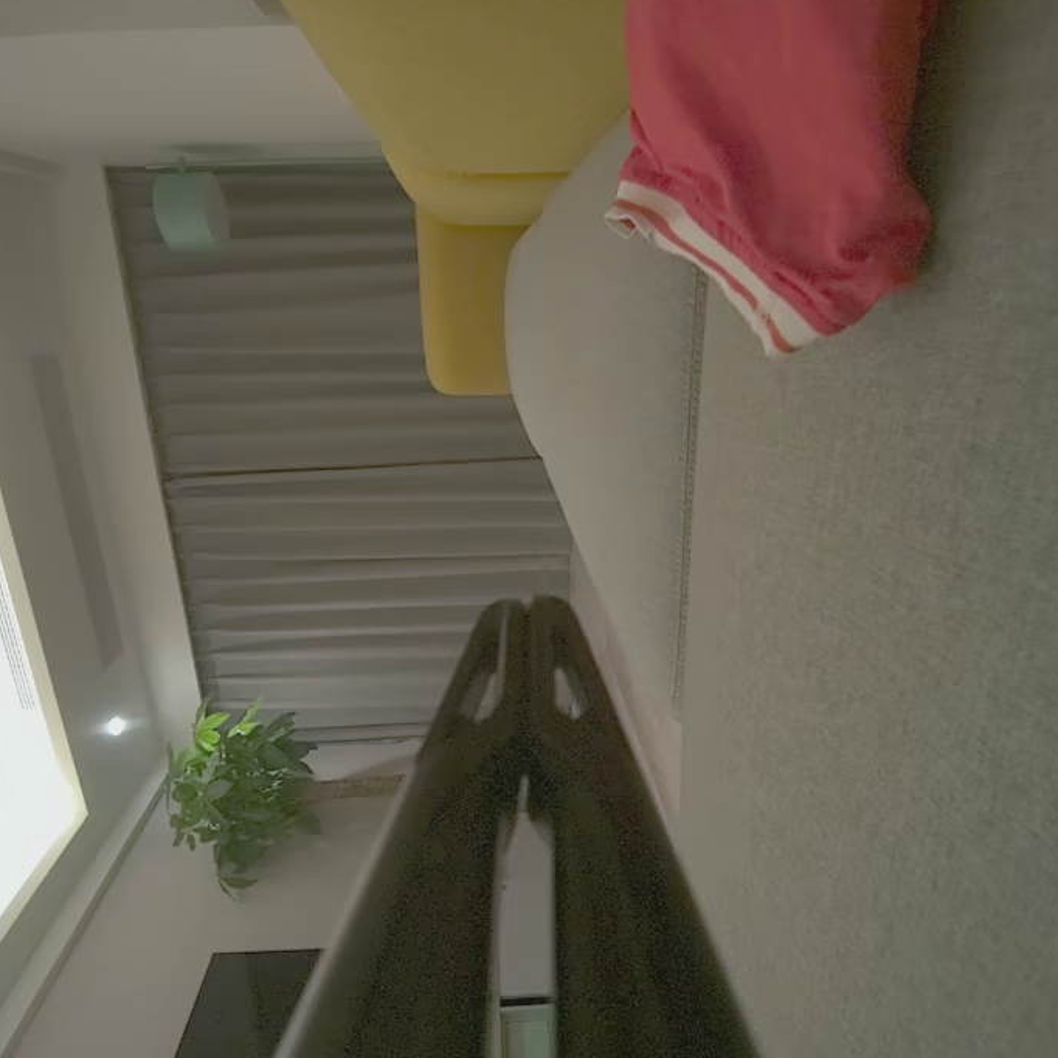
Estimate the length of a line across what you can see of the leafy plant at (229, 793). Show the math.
Real size ≈ 69.5 cm
Edges: (174, 838), (296, 740)
Apparent size = √((296 - 174)² + (838 - 740)²) = 156 px
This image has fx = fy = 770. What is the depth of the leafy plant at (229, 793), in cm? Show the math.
Depth = focal length · real size / apparent size = 770 · 69.5 / 156 = 343.0 cm
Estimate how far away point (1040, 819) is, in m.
0.15
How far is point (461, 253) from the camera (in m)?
2.62
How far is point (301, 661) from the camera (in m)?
4.14
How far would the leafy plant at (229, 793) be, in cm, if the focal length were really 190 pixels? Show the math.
Depth = focal length · real size / apparent size = 190 · 69.5 / 156 = 84.6 cm
